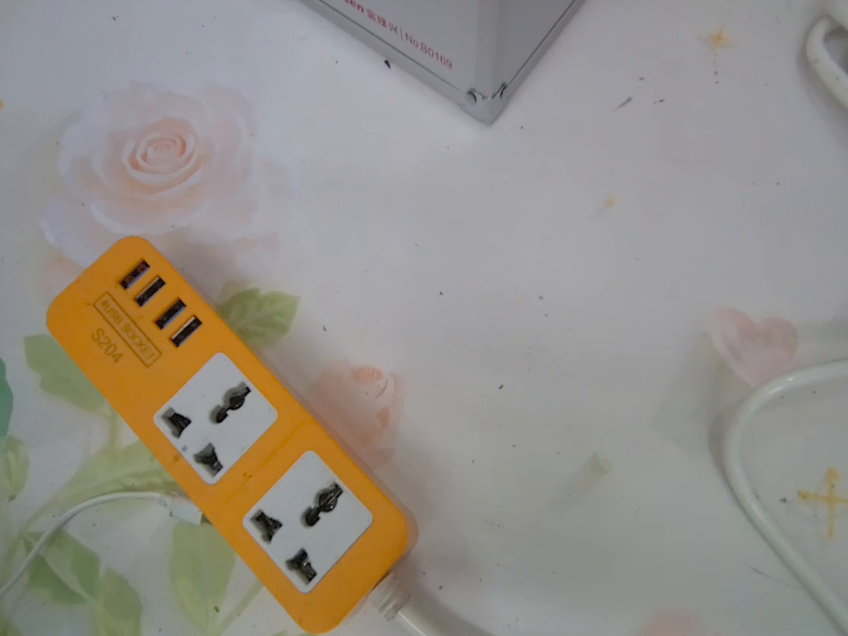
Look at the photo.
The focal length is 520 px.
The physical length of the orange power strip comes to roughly 15.7 cm.
